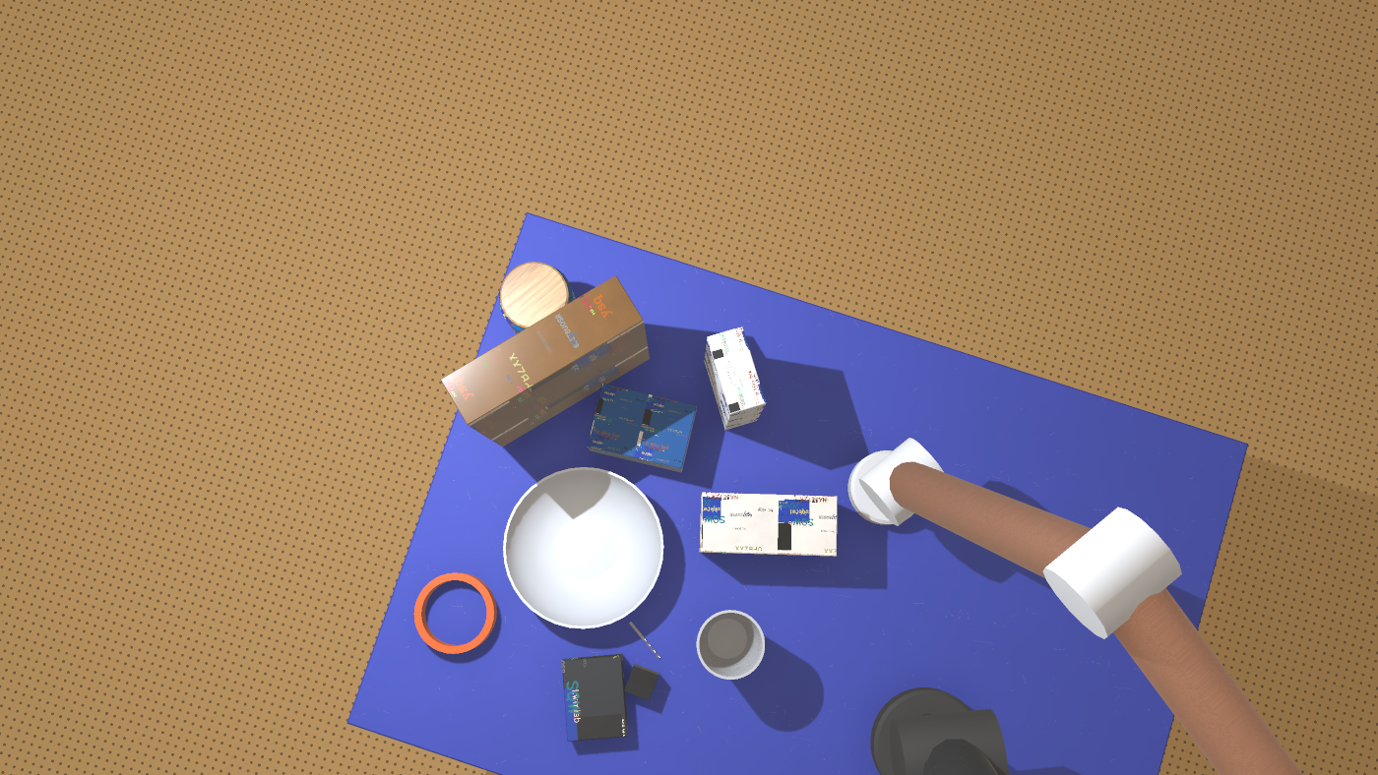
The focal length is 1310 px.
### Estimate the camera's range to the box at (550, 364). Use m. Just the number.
1.32

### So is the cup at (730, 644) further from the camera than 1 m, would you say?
Yep

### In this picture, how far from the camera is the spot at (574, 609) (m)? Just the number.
1.52

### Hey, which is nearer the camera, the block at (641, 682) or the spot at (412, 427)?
block at (641, 682)

